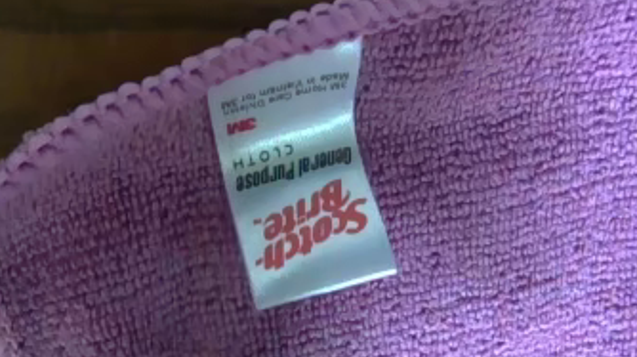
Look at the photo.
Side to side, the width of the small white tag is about 0.8 inches.
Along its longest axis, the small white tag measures 1.4 inches.
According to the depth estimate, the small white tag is 3.6 inches from the camera.
